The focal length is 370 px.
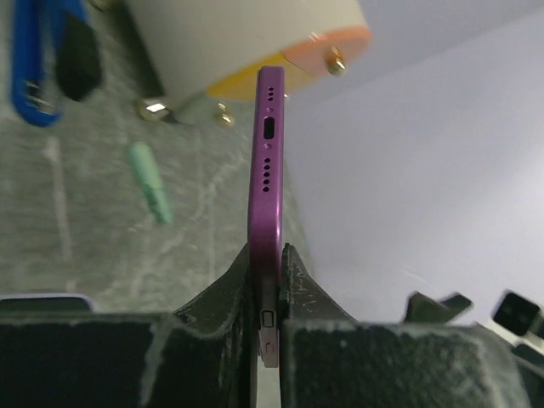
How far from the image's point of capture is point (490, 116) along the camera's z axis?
2.505 ft

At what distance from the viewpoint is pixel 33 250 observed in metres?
0.250

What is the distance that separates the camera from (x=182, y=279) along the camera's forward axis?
0.383 metres

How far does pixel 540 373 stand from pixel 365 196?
1.889 feet

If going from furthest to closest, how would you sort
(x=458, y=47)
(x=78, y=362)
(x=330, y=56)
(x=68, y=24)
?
(x=458, y=47) → (x=330, y=56) → (x=68, y=24) → (x=78, y=362)

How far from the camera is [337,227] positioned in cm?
85.8

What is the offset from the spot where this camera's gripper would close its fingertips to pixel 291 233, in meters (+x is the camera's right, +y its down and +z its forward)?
(0.041, 0.042, 0.608)

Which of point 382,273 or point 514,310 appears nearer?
point 514,310

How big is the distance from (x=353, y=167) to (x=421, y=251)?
0.244 meters

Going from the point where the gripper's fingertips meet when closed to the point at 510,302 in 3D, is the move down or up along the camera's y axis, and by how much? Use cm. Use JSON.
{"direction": "down", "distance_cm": 9.3}

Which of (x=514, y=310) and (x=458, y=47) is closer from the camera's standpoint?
(x=514, y=310)

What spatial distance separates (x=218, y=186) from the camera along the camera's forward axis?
0.524 m

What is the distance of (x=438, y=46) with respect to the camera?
797mm

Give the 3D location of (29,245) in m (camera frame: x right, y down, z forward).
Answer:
(-0.160, 0.027, 0.248)

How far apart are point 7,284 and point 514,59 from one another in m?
0.941

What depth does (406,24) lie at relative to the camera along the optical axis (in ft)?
2.297

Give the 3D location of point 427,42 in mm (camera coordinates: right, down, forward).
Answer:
(335, -347, 773)

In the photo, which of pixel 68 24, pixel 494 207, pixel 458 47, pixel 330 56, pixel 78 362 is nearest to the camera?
pixel 78 362

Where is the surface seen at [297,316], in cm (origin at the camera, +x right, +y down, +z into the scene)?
(0.6, 2.4, 7.7)

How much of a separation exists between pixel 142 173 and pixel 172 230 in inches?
2.72

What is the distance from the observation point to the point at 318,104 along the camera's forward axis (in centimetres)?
92.1

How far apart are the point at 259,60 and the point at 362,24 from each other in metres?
0.115

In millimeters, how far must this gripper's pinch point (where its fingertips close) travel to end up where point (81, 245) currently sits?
199

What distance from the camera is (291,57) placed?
1.100 ft

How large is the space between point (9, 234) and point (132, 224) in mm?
110

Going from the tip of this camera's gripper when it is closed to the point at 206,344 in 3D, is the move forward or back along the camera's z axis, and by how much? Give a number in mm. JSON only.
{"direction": "back", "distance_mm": 107}

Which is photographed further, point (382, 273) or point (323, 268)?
point (323, 268)
